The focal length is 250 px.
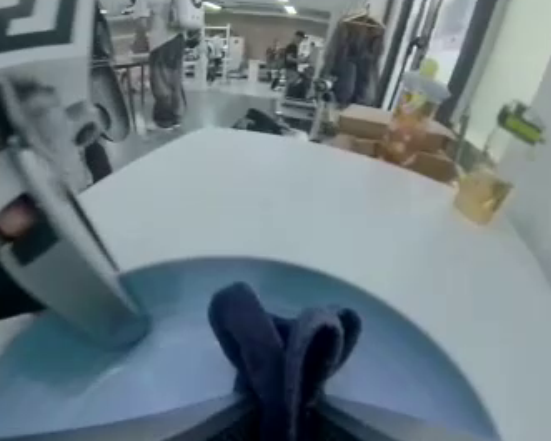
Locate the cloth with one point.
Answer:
(280,358)

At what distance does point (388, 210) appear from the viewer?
30.2 centimetres

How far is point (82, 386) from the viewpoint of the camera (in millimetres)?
100

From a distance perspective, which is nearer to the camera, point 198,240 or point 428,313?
point 428,313

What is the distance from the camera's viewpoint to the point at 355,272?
0.679 feet

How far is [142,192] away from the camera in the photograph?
27.5 cm

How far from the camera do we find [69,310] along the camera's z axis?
8.7 centimetres

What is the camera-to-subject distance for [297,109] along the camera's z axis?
10.394 ft

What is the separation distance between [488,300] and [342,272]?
0.526 feet

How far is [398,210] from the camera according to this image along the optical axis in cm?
30.7

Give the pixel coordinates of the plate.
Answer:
(170, 333)

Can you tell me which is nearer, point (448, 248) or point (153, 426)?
point (153, 426)

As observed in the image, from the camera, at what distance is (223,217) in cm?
25.2

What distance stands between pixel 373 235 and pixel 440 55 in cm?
180.2

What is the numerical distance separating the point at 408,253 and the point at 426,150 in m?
0.41

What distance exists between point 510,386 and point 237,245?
261mm

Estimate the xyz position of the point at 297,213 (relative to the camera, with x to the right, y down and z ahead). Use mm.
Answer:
(23, -8, 270)

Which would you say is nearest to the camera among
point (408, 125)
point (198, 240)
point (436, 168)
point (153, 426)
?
point (153, 426)

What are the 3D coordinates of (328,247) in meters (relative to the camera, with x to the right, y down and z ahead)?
(0.050, 0.024, 0.231)
